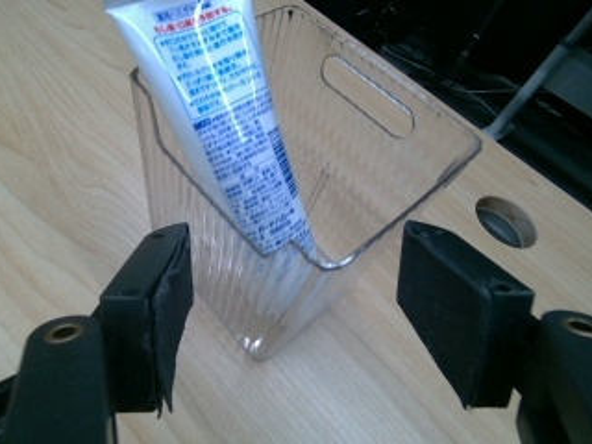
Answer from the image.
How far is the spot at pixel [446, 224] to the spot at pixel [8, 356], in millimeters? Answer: 278 millimeters.
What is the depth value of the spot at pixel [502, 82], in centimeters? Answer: 182.3 centimeters.
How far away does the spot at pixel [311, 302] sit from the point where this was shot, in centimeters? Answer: 14.7 centimeters.
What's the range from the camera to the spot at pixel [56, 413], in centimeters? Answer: 4.7 centimeters.
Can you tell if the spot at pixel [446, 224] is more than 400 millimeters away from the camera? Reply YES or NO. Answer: NO.
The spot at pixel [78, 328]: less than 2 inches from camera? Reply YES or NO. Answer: NO.
